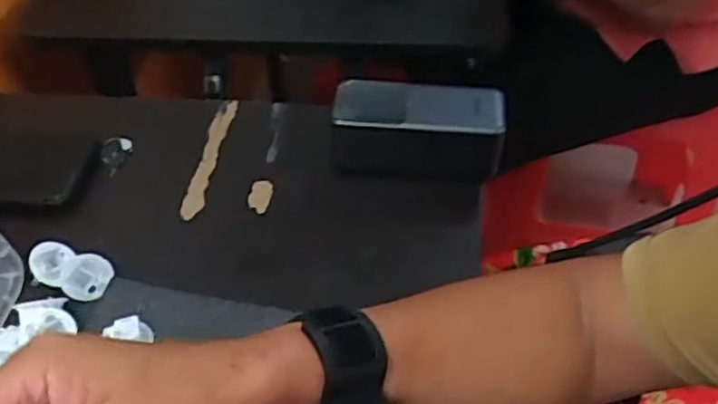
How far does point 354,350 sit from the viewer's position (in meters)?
0.330

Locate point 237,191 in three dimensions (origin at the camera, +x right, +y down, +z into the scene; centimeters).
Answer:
(-9.4, -0.8, 54.3)

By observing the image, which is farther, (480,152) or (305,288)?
(480,152)

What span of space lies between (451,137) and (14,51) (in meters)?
0.454

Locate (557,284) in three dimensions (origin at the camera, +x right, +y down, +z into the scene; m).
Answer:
(0.115, 0.048, 0.405)

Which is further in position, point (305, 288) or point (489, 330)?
point (305, 288)

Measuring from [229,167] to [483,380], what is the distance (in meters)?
0.286

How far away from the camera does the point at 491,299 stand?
39.3 centimetres

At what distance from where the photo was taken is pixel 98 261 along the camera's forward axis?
469 mm

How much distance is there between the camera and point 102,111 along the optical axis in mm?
598

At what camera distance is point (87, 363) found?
10.90 inches

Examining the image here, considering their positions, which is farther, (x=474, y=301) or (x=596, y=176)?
(x=596, y=176)

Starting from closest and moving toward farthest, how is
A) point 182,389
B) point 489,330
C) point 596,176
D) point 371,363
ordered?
point 182,389, point 371,363, point 489,330, point 596,176

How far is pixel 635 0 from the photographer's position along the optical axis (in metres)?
0.830

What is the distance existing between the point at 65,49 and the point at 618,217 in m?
1.300

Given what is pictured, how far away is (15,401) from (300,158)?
317mm

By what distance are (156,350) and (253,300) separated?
0.529ft

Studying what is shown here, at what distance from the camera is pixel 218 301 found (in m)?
0.454

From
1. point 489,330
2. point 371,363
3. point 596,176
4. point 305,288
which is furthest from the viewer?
point 596,176

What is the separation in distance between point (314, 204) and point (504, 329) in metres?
0.203

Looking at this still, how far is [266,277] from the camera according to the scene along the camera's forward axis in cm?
47.5

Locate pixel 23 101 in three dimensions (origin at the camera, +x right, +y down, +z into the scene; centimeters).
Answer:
(-29.5, -8.9, 61.2)

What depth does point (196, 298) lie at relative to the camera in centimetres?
45.8
